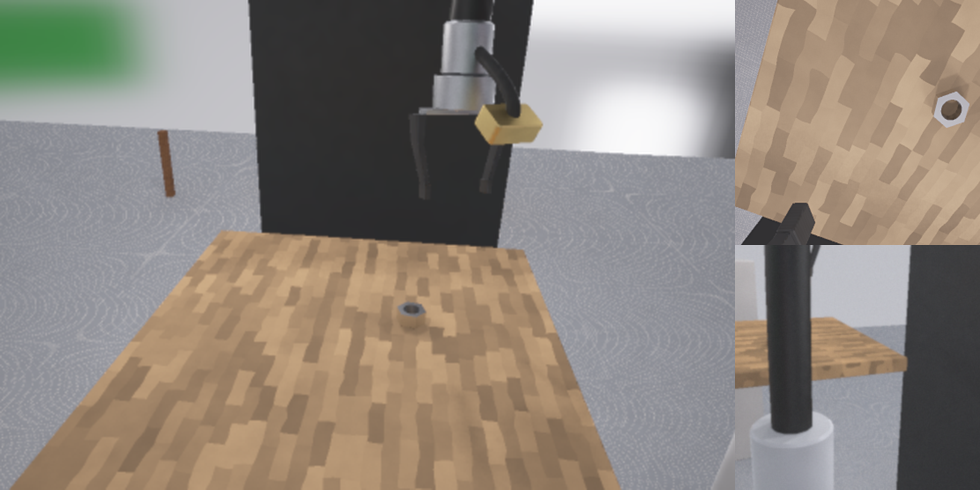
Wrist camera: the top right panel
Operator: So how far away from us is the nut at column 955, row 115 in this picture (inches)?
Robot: 9.1 inches
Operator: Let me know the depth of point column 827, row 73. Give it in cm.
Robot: 25.1 centimeters
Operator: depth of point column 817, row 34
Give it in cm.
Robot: 24.2 centimeters
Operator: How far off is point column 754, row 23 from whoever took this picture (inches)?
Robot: 46.4 inches
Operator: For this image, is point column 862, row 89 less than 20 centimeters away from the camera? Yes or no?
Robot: no
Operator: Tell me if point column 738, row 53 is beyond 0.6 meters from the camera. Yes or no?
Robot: yes
